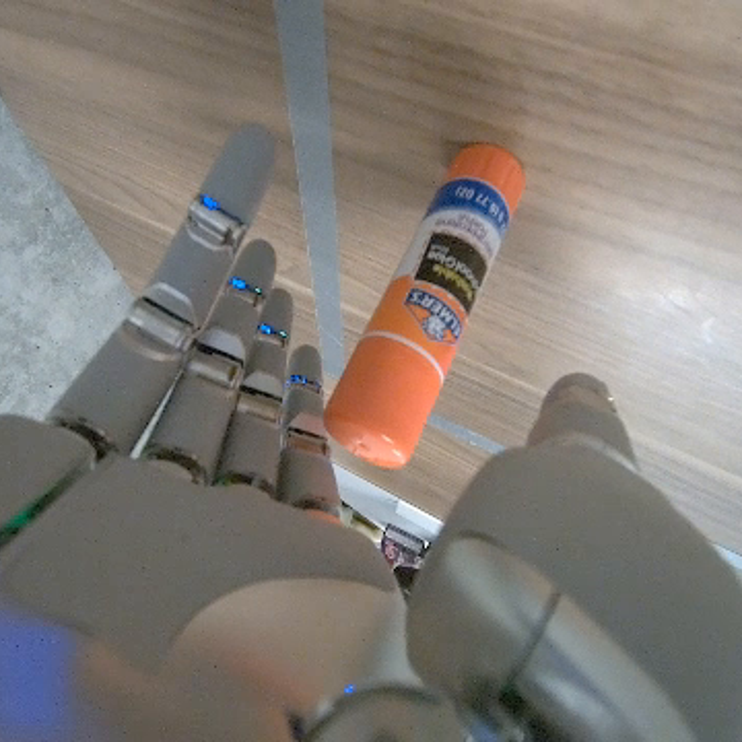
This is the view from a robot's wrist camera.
Lengthwise, the glue stick at (431, 297) comes in at around 0.10 metres.
